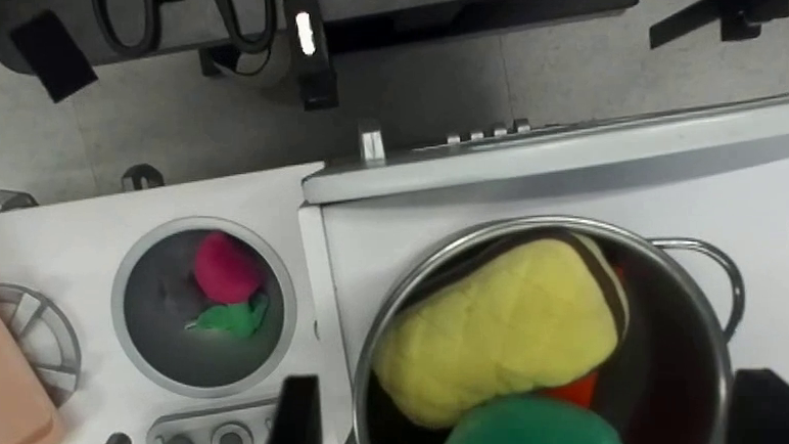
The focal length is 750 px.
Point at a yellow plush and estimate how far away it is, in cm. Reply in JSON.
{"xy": [518, 328], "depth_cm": 22.7}
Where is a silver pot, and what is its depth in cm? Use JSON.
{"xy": [663, 380], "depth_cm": 26.6}
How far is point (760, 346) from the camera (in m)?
0.297
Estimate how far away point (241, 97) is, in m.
1.050
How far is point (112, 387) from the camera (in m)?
0.670
